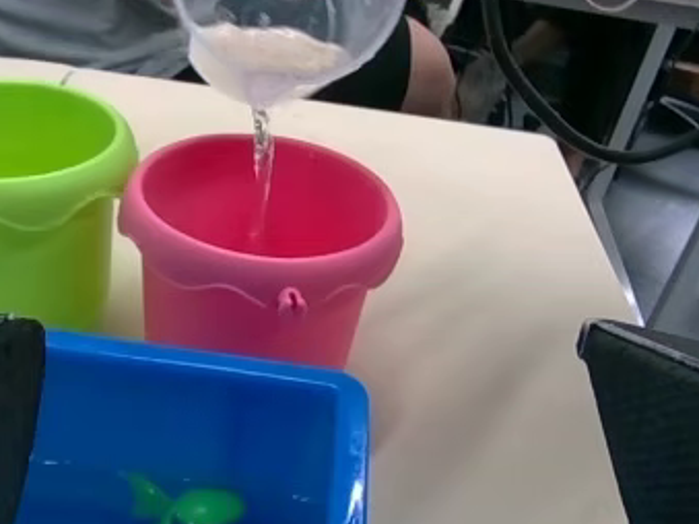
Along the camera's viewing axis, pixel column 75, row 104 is 384 millimetres out.
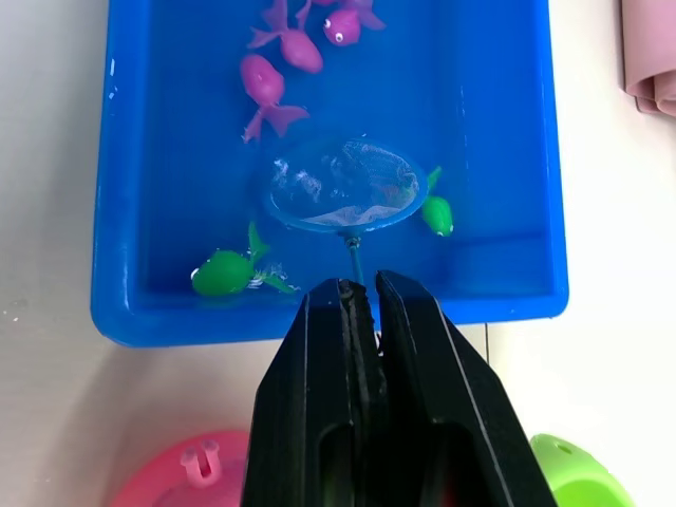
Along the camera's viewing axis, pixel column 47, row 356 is 166 millimetres out.
